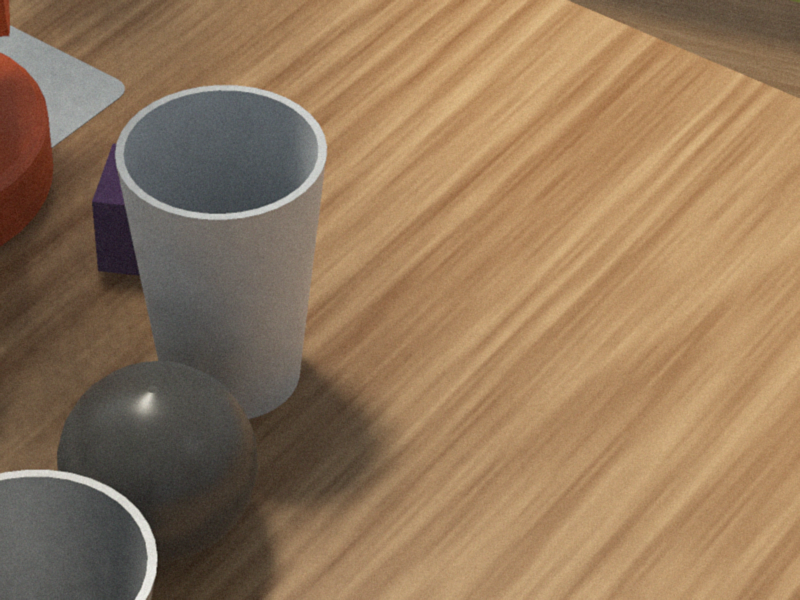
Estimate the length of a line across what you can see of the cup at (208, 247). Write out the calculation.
True span ≈ 6.8 cm
Opposite edges: (132, 238), (313, 260)
Span in the image = sqrt((313 - 132)^2 + (260 - 238)^2) = 182 px
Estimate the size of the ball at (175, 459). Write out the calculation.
True span ≈ 7.1 cm
Opposite edges: (93, 384), (239, 518)
Span in the image = sqrt((239 - 93)^2 + (518 - 384)^2) = 198 px
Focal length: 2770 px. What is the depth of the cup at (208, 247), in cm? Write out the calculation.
Distance = focal length * true span / span in the image = 2770 * 6.8 / 182 = 103.5 cm
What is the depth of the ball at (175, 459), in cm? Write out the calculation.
Distance = focal length * true span / span in the image = 2770 * 7.1 / 198 = 99.3 cm
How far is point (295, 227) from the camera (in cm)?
100.3
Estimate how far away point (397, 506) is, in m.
1.034
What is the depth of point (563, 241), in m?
1.145
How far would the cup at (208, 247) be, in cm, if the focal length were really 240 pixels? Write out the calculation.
Distance = focal length * true span / span in the image = 240 * 6.8 / 182 = 9.0 cm
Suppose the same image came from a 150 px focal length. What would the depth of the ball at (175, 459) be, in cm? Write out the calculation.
Distance = focal length * true span / span in the image = 150 * 7.1 / 198 = 5.4 cm
